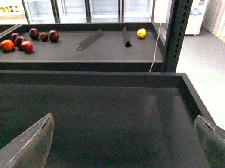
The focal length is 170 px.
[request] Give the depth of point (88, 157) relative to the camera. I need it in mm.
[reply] Around 523 mm
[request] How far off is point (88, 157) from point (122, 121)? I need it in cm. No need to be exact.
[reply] Around 19 cm
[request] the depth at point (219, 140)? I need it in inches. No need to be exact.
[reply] Around 3 in
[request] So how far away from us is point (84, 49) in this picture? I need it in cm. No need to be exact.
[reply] Around 120 cm
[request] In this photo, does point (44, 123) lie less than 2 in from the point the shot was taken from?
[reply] Nope
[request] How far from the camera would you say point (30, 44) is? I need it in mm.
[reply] Around 1181 mm
